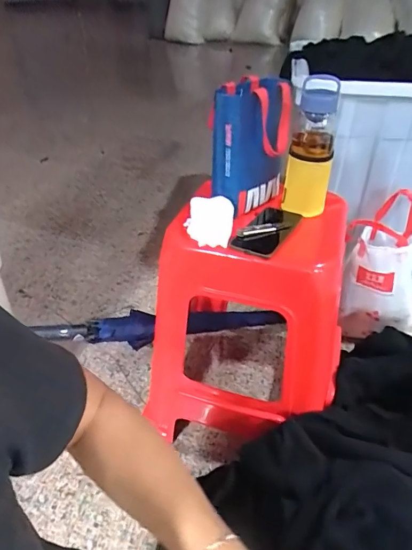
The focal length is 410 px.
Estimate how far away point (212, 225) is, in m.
0.685
